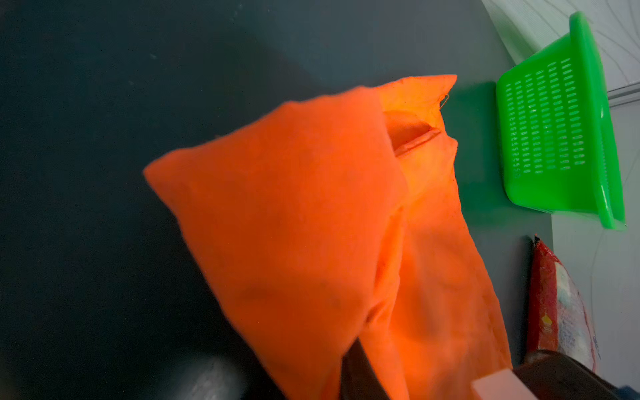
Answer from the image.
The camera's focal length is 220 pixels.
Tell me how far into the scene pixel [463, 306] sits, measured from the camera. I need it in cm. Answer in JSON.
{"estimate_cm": 20}
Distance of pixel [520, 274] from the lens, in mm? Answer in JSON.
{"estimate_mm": 336}
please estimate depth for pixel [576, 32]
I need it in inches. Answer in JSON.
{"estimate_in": 10}
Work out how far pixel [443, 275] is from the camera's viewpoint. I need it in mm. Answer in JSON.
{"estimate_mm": 190}
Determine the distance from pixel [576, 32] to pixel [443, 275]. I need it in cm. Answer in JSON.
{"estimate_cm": 32}
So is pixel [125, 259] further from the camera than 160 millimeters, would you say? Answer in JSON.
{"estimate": false}
